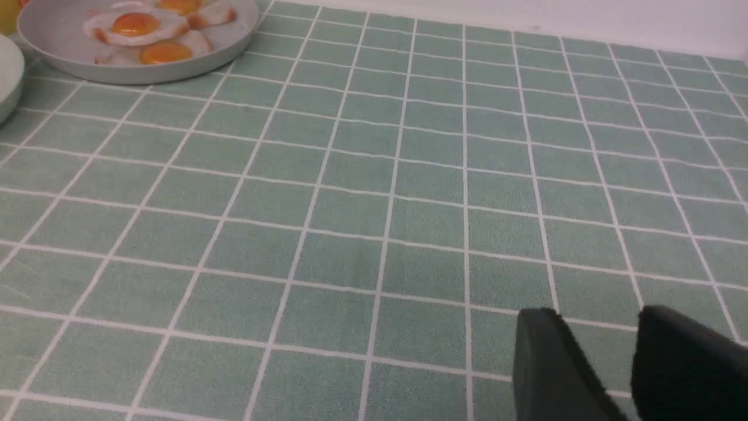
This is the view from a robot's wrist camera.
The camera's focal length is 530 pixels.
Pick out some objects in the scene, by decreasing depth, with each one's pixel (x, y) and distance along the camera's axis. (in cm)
- fried egg: [193, 44]; 44.2 cm
- gray plate: [54, 28]; 44.1 cm
- yellow object: [137, 24]; 43.7 cm
- fried egg: [130, 24]; 43.6 cm
- yellow object: [163, 51]; 42.6 cm
- white bowl: [12, 62]; 38.9 cm

